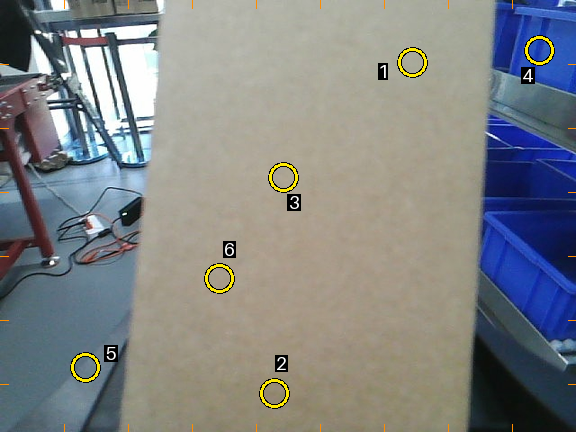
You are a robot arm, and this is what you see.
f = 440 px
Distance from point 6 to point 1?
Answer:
about 44 mm
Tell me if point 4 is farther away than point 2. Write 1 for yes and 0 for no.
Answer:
1
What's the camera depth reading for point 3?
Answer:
about 64 mm
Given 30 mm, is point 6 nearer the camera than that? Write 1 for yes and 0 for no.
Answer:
0
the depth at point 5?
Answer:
about 82 mm
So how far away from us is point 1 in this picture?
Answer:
about 65 mm
